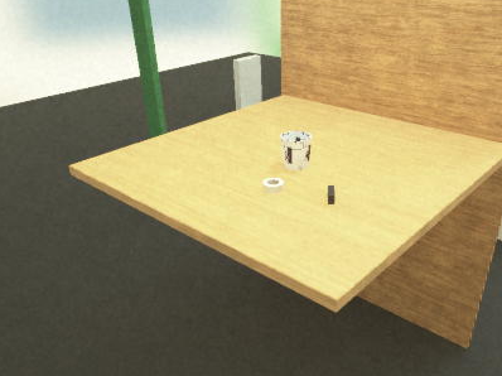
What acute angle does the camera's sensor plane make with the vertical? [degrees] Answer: 26
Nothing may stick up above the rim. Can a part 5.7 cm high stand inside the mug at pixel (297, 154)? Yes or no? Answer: yes
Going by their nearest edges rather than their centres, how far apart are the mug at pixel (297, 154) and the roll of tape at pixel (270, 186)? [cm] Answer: 9.6
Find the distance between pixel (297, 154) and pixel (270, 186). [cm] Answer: 15.1
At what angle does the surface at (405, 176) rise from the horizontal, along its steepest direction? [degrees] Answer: 0
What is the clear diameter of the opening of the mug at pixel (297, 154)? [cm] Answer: 8.1
